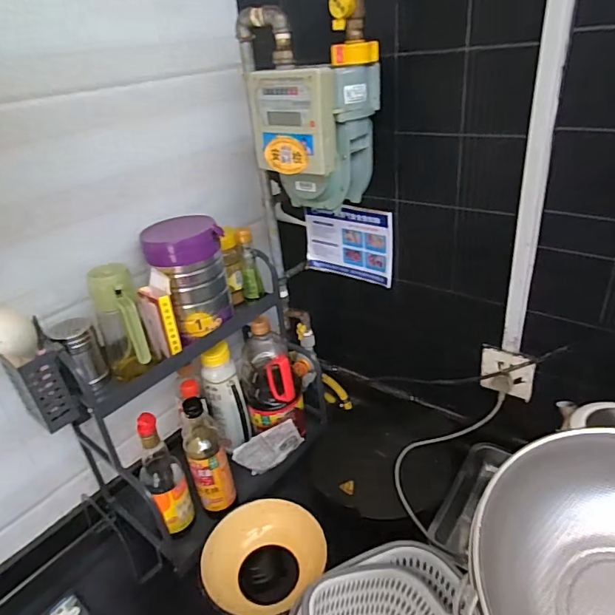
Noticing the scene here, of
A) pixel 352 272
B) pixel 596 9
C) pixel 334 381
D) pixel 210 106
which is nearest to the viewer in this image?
pixel 596 9

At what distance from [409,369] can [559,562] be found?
56.9cm

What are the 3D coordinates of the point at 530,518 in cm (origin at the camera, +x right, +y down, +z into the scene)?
(22.6, 21.4, 47.5)

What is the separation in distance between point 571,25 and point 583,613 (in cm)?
64.3

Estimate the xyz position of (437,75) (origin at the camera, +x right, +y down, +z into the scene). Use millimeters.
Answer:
(192, -342, 689)

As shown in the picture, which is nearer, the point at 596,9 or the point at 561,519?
the point at 561,519

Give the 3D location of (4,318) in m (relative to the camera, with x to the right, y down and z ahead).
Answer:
(-0.361, 0.013, 0.560)

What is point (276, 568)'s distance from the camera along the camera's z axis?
115.7 centimetres

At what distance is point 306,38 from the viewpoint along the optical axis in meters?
0.766

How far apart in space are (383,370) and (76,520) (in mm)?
666

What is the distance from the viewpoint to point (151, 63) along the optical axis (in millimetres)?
763

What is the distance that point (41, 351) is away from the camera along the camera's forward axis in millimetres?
636

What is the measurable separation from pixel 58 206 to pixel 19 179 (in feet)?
0.204

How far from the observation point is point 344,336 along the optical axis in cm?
109.5

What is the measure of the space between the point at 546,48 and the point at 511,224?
232mm

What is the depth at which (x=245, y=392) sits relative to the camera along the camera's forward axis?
92.2 centimetres

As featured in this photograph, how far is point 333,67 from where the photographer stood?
65.8cm

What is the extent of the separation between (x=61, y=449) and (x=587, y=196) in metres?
0.907

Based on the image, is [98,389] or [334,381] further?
[334,381]

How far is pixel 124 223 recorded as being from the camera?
78.4 cm

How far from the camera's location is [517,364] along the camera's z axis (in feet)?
2.658

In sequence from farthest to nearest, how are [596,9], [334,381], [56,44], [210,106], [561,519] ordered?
[334,381]
[210,106]
[56,44]
[596,9]
[561,519]
